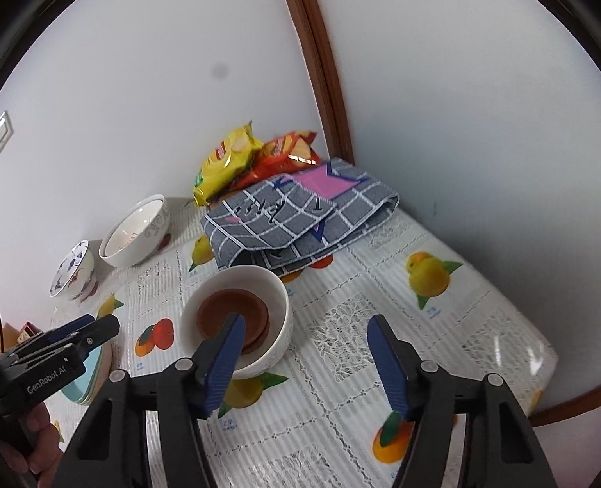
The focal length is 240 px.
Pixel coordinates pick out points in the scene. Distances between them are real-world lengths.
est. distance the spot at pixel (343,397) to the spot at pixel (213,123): 57.8 cm.
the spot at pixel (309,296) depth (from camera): 27.9 cm.
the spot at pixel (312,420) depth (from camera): 17.9 cm.
